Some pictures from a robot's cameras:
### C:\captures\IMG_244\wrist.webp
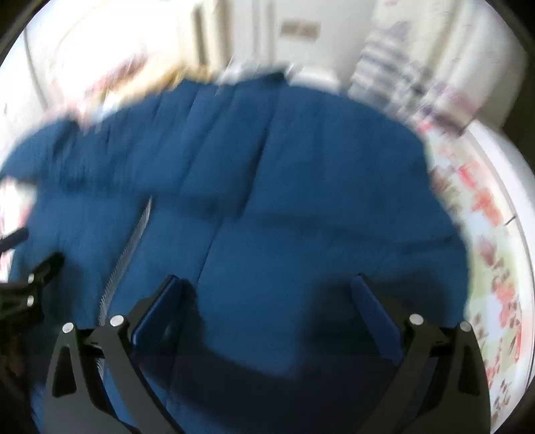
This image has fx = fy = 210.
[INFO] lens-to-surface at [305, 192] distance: 14 cm
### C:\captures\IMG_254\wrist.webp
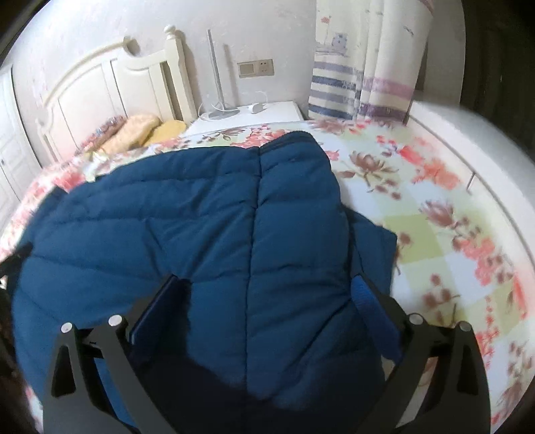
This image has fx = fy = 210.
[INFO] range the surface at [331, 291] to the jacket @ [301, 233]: 4 cm
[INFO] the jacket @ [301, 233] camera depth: 13 cm
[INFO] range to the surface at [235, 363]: 8 cm
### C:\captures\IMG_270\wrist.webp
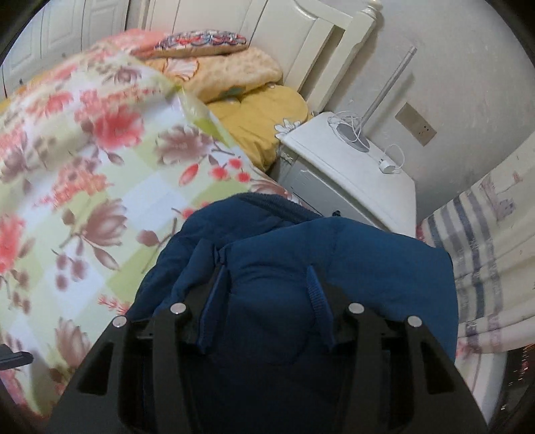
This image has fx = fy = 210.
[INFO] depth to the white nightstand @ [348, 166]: 59 cm
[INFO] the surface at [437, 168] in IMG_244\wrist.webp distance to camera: 21 cm
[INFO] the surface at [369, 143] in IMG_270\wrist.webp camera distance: 73 cm
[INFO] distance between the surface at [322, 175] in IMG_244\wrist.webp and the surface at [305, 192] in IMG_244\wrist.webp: 2 cm
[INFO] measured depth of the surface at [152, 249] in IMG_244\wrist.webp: 12 cm
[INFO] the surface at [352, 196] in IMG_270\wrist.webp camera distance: 54 cm
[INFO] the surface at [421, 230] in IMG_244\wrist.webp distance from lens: 12 cm
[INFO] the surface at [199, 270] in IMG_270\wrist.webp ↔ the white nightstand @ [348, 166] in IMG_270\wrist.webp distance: 59 cm
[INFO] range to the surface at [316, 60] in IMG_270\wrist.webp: 64 cm
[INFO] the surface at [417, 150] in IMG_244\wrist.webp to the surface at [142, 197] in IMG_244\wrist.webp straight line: 26 cm
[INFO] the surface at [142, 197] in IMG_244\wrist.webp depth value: 15 cm
